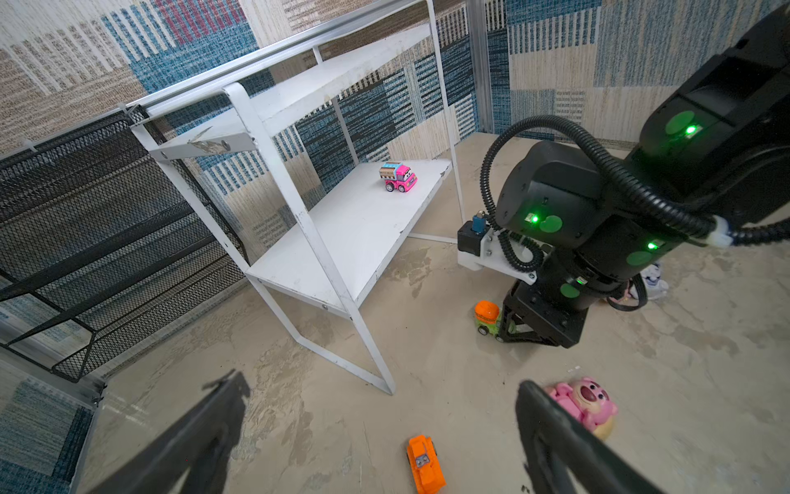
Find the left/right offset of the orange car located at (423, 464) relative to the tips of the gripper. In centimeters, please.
right: 4.7
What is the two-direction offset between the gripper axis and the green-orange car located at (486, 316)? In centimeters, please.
right: 14.5 and down: 16.1
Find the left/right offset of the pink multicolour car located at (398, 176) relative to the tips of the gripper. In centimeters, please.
right: 3.2
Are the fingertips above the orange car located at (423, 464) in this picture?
yes
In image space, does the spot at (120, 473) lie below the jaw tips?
yes
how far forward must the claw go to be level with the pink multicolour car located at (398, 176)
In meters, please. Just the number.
0.333
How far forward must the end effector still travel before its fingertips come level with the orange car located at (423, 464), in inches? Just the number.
3.6
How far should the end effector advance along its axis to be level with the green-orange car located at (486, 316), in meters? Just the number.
0.219
